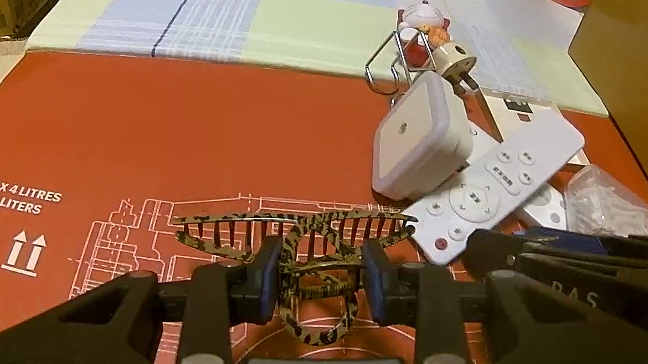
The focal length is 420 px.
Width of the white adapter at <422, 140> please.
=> 71 mm
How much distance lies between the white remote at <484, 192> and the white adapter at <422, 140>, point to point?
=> 53 mm
